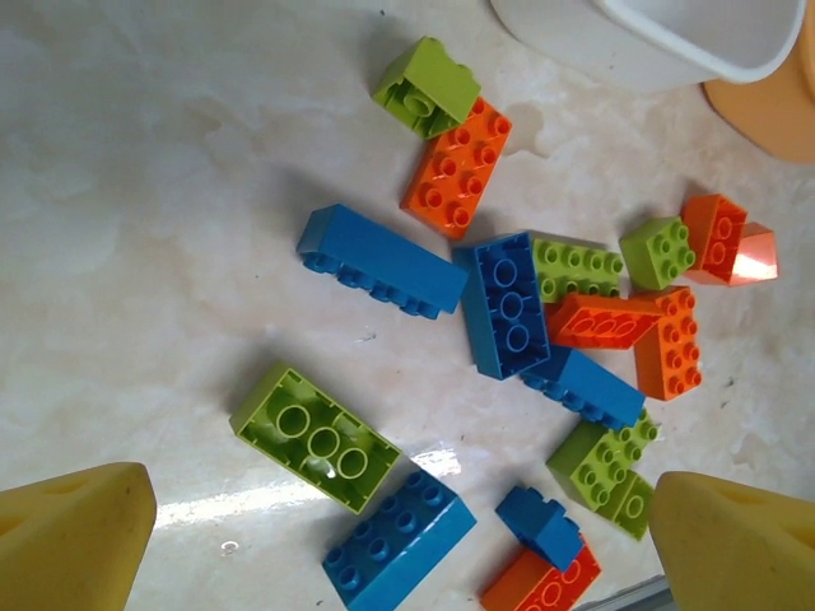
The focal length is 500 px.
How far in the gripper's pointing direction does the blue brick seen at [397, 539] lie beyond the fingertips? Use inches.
Around 3.1 in to go.
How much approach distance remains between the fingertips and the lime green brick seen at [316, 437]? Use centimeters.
Roughly 9.1 cm ahead of the tips.
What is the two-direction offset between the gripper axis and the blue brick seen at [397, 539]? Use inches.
The alignment correction needed for the blue brick seen at [397, 539] in the tool frame is 0.1 in to the left and 4.3 in down.
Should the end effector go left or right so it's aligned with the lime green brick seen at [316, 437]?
Confirmed: left.
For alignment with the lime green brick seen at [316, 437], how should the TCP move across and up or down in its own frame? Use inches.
Move the gripper 1.4 in to the left and 2.5 in down.
